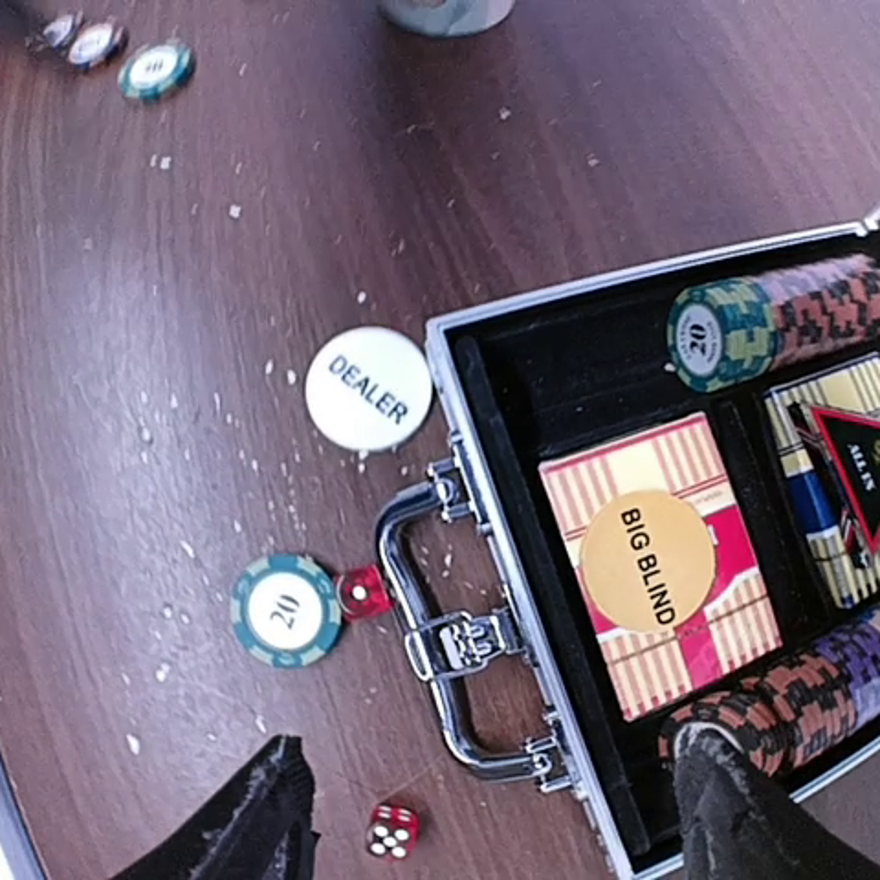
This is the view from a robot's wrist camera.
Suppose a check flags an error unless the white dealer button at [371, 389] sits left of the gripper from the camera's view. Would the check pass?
yes
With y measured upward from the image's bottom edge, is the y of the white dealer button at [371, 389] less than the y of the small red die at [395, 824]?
no
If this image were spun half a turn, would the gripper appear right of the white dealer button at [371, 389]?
no
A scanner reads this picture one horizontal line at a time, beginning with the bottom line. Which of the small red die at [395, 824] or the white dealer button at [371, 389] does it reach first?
the small red die
